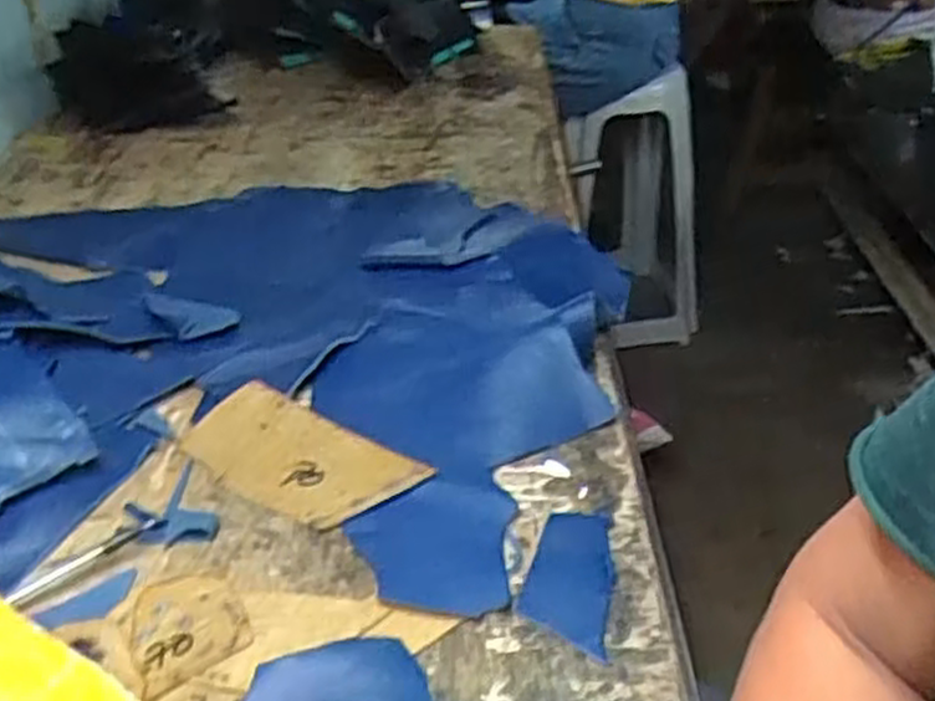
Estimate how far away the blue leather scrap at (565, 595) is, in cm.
50.3
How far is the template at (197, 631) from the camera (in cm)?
47.6
